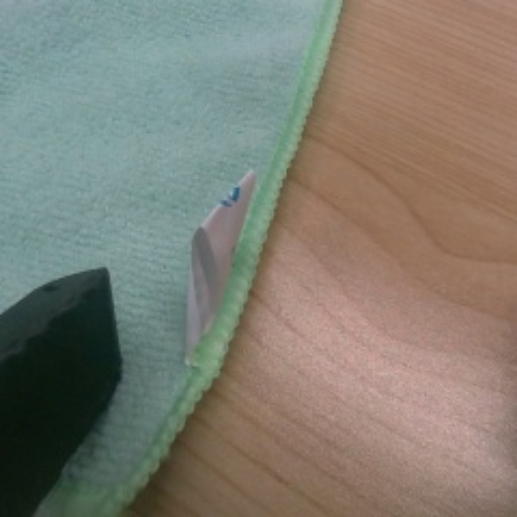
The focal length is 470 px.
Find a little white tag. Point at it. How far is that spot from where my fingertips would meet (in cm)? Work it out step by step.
Where the fingertips would meet: pixel (342, 285), depth ≈ 11.2 cm
Little white tag: pixel (214, 259), depth ≈ 9.0 cm
Forward = object depth − fingertip depth = 9.0 − 11.2 = -2.2 cm
Right of the fingertips ≈ -2.6 cm
Down from the fingertips ≈ -0.6 cm
Straight-line distance = √(forward² + right² + down²) = √((-2.2)² + (-2.6)² + (-0.6)²) = 3.5 cm
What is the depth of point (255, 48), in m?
0.139
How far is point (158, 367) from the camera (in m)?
0.086
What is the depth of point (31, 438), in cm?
6.2
